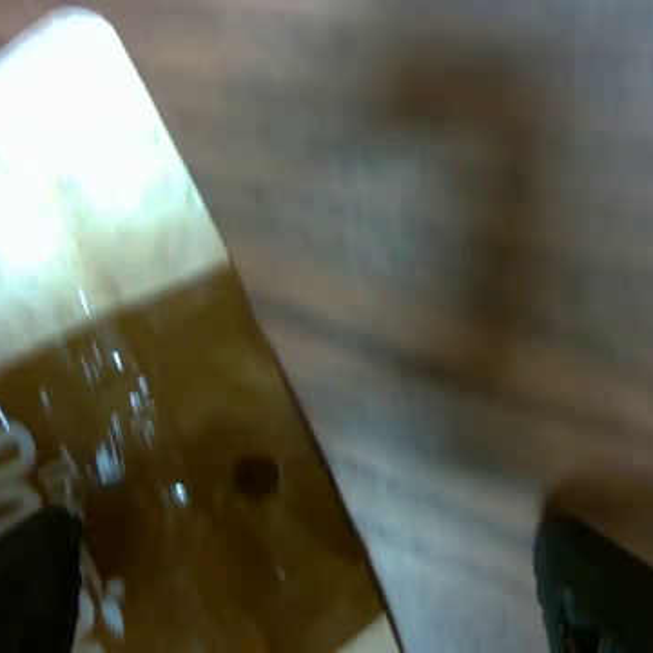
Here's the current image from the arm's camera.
I'm teleoperating. How do I nudge the gripper in its own frame to get to the packet? No need to be exact. Tell me briefly.
6 centimetres to the left, 2 centimetres up and 2 centimetres forward in the hand's frame.
